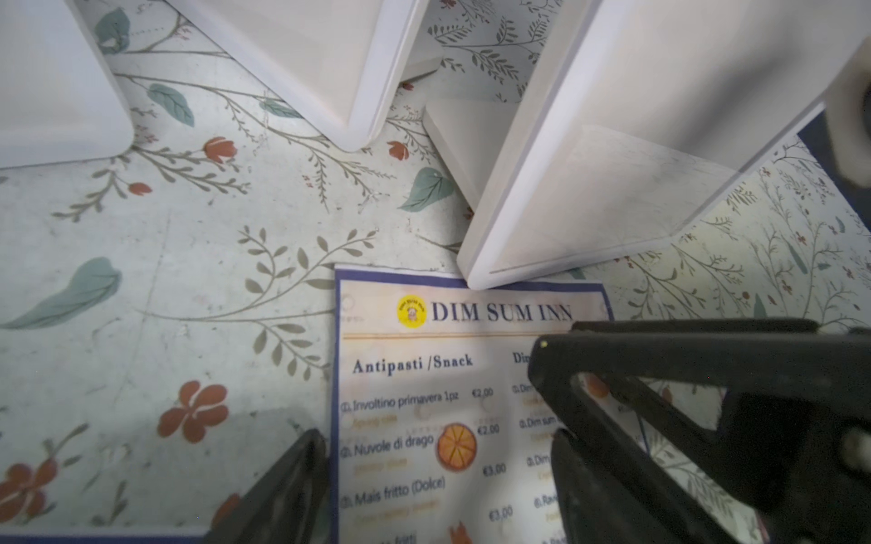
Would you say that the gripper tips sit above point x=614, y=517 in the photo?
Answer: Yes.
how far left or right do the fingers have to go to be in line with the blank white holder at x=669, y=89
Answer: 7.0 cm right.
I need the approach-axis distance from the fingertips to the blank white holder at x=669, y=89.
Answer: About 4.3 cm.
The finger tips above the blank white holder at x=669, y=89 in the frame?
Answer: No.
